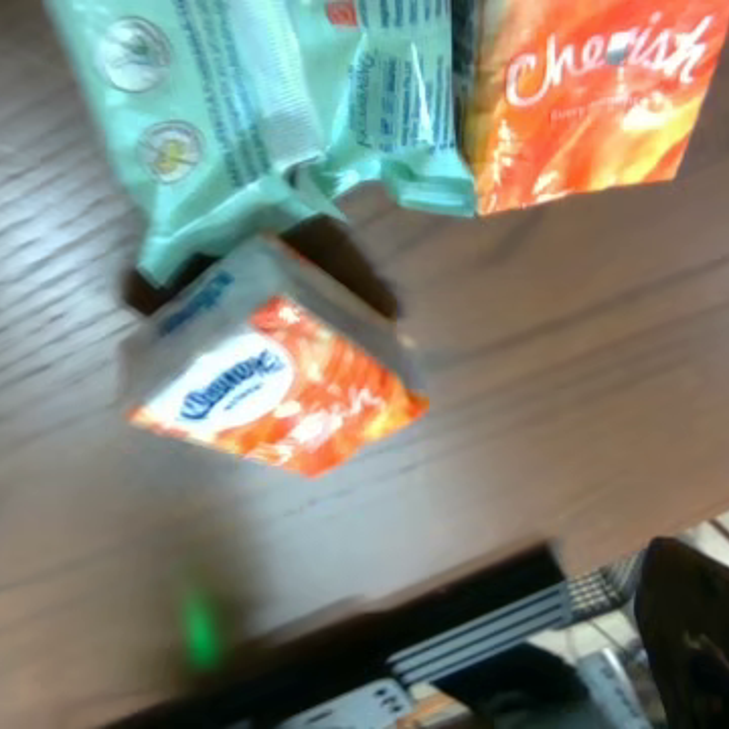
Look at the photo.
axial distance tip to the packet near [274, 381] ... 6.8 centimeters
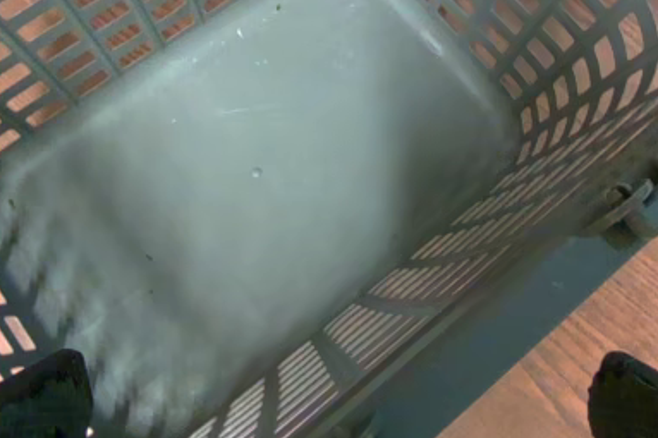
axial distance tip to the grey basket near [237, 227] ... 26.4 centimeters
